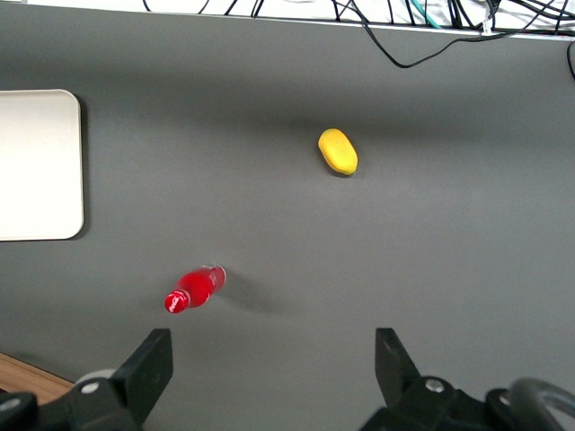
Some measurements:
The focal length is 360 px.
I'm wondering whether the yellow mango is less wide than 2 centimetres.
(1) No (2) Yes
(1) No
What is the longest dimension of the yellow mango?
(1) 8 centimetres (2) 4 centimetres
(1) 8 centimetres
